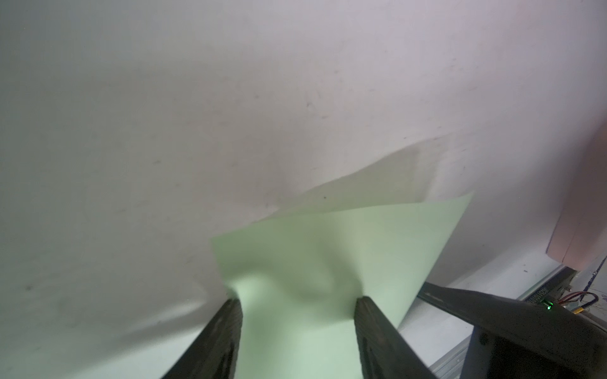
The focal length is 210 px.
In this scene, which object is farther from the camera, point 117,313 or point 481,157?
point 481,157

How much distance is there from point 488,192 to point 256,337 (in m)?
0.170

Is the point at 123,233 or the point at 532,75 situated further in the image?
the point at 532,75

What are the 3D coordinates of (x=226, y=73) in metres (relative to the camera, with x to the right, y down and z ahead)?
(-0.021, -0.031, 0.062)

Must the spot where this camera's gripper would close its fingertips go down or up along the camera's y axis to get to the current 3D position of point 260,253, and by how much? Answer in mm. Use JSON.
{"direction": "up", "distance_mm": 23}

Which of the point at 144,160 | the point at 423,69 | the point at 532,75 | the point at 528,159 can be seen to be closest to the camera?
the point at 144,160

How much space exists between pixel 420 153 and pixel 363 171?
32 millimetres

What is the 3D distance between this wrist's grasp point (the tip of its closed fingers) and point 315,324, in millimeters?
37

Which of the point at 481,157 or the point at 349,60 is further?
the point at 481,157

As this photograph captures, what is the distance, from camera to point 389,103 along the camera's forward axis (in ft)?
0.278

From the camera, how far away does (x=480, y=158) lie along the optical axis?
0.124m

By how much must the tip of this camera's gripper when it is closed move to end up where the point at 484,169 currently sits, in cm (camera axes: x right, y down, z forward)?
(11.3, -6.1, 3.5)

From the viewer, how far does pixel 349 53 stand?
0.072 m

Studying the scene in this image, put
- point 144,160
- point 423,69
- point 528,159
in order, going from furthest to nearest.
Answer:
point 528,159, point 423,69, point 144,160

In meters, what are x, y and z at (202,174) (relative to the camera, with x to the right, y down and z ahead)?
(-0.033, -0.004, 0.071)

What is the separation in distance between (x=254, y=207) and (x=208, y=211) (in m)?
0.016

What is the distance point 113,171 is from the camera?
0.061 m

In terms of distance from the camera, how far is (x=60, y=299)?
69 millimetres

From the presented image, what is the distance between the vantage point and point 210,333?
0.236ft

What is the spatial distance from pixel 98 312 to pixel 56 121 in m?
0.062

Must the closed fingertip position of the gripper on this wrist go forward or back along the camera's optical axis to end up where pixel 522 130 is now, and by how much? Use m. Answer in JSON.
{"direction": "forward", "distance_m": 0.039}

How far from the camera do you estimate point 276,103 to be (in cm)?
7.0

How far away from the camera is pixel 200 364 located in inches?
2.37

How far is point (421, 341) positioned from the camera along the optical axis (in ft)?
0.682

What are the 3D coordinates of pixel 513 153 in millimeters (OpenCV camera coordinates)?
(141, -20, 140)

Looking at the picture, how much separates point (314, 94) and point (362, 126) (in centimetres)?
2.4

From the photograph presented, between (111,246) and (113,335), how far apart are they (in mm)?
38
